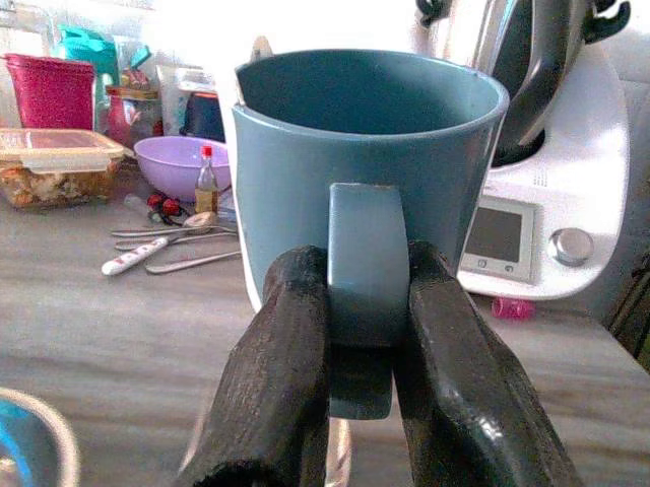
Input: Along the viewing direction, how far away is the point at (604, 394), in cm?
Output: 30.1 cm.
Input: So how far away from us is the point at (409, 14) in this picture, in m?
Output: 0.483 m.
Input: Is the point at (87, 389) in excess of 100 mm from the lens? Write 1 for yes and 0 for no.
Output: 1
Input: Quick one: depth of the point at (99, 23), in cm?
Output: 63.6 cm.
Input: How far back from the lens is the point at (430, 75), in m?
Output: 0.142 m.
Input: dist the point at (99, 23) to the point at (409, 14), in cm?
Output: 48.2 cm.
